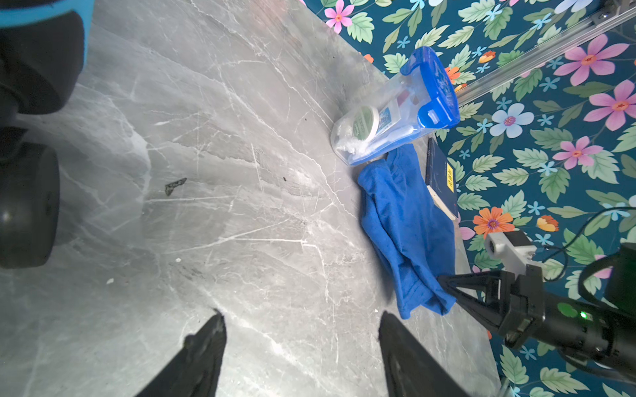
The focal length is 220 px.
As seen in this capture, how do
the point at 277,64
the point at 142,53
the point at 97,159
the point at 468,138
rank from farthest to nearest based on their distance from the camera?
the point at 468,138 → the point at 277,64 → the point at 142,53 → the point at 97,159

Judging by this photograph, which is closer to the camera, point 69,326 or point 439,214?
point 69,326

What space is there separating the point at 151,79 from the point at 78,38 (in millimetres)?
85

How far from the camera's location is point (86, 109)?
0.519ft

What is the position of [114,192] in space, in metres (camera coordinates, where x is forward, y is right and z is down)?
(0.156, -0.134, -0.006)

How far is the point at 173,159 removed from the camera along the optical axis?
0.186 meters

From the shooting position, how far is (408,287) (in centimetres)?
31.6

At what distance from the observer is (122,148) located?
16.6cm

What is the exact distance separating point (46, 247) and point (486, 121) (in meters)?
0.890

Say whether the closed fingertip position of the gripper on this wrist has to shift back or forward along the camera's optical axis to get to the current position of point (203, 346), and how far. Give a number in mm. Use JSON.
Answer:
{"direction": "back", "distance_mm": 20}

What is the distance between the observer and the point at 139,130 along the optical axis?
0.577 feet

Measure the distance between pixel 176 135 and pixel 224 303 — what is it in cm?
14.0

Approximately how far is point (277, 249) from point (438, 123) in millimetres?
214

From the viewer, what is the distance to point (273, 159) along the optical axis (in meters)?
0.255

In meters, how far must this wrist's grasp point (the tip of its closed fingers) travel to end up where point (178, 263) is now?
0.123

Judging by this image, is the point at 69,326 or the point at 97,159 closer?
the point at 69,326

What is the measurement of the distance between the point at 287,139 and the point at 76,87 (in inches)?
7.24

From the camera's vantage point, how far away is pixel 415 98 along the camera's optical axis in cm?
24.3

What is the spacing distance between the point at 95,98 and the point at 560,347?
49.6 centimetres

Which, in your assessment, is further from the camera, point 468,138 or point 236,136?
point 468,138

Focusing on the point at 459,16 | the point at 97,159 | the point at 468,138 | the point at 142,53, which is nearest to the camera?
the point at 97,159

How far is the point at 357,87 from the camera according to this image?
1.429ft

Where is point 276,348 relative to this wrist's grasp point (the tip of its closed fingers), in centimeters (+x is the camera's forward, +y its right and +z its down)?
(10.8, -2.5, 7.5)

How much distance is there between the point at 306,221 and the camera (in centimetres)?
26.3

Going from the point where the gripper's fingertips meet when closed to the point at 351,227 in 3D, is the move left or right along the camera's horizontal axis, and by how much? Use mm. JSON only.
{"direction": "right", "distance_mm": 66}

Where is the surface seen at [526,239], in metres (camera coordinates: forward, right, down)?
(0.327, 0.326, 0.053)

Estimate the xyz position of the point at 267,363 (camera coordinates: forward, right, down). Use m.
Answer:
(0.194, -0.033, 0.133)
